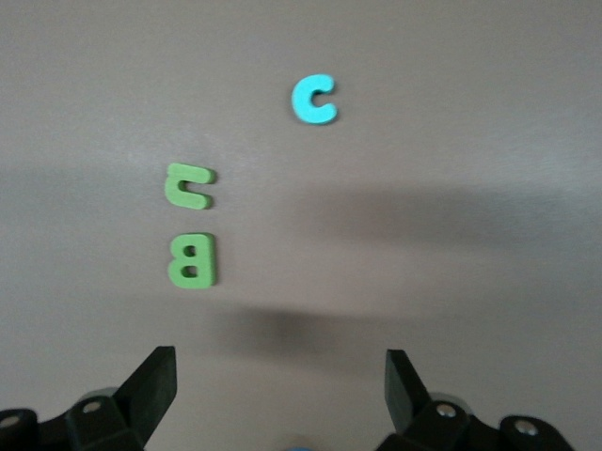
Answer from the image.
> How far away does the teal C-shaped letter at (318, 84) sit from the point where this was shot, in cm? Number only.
18.9
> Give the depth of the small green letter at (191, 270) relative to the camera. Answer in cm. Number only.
21.3
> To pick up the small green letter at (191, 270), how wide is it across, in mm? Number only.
24
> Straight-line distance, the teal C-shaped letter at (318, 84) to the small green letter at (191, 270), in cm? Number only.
12.6
